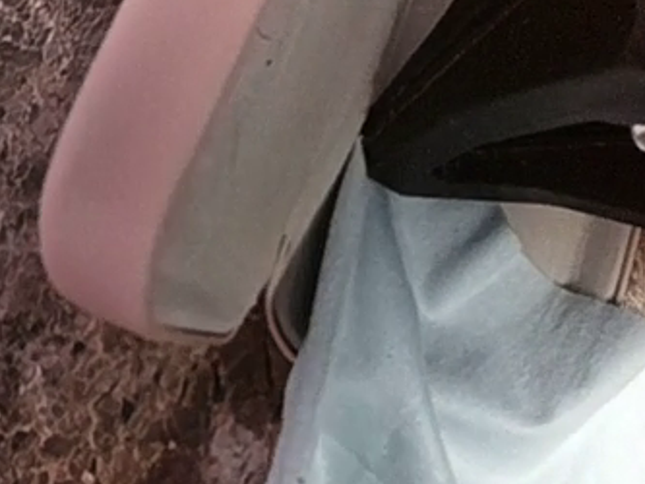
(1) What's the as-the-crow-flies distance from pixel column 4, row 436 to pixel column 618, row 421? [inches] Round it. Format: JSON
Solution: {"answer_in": 5}
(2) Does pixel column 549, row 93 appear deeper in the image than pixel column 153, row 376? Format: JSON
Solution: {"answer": false}
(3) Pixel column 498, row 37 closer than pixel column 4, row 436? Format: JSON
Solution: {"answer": true}
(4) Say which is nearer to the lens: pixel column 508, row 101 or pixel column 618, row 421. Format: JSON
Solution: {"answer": "pixel column 508, row 101"}
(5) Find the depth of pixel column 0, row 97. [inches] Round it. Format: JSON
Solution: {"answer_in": 6}
